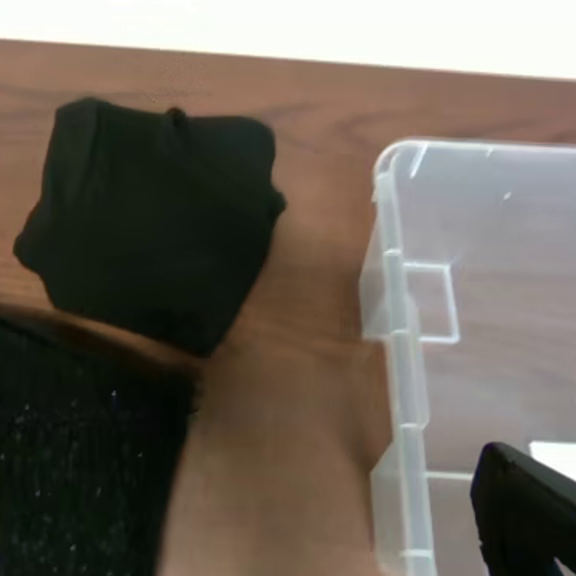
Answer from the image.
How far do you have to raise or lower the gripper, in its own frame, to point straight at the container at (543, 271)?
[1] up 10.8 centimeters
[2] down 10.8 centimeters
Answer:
[2]
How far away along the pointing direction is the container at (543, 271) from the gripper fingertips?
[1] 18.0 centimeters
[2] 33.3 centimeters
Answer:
[2]
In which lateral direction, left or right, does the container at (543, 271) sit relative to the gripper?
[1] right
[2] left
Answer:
[1]
